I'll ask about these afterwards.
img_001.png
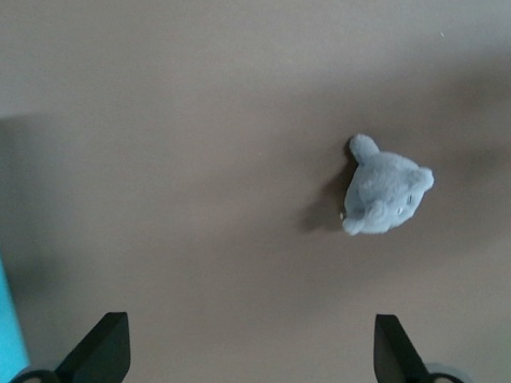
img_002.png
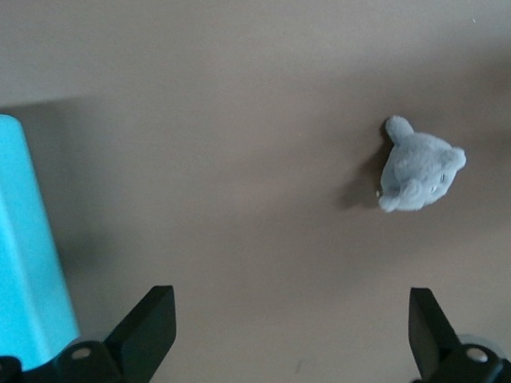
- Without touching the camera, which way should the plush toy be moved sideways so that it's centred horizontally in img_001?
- Left.
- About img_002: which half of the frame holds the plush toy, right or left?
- Right.
